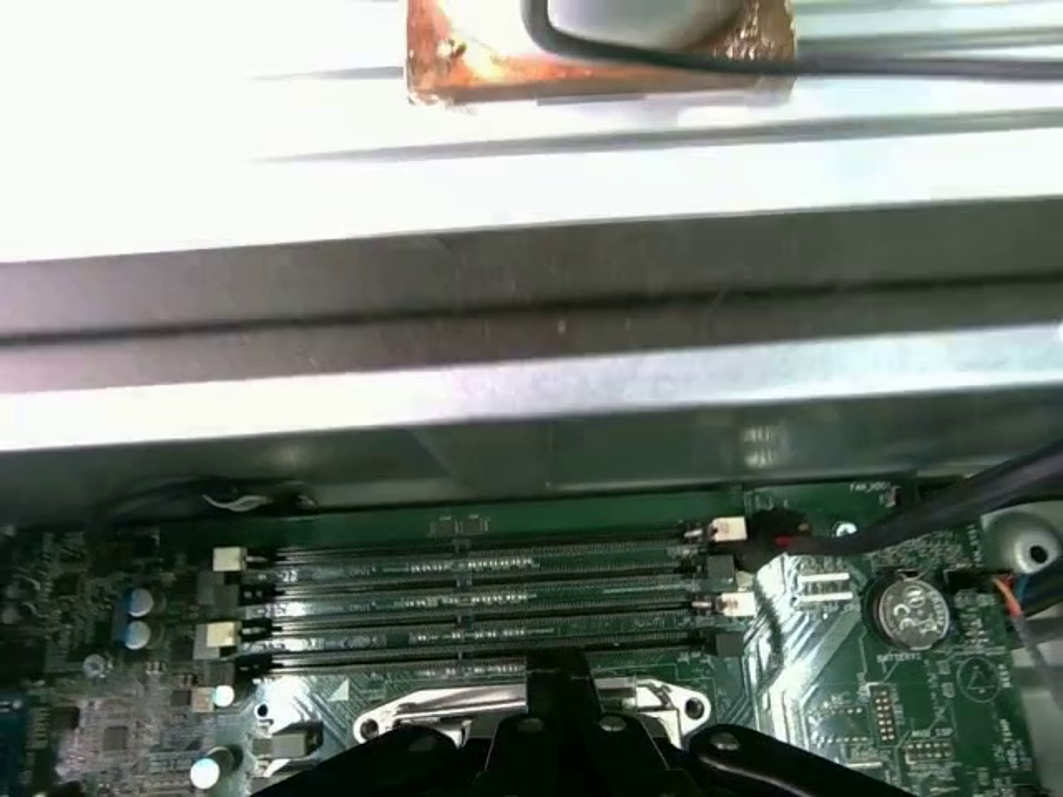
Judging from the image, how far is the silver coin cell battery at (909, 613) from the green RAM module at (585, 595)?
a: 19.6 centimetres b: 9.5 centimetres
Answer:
b
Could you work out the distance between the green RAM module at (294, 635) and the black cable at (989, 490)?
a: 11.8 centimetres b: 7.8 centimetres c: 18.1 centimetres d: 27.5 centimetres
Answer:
c
